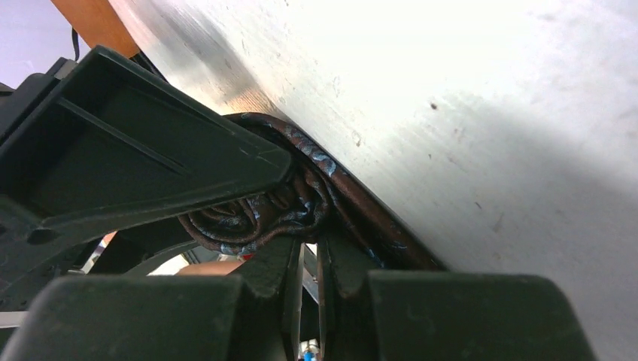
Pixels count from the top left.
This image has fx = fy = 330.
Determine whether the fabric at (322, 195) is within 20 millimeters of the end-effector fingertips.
No
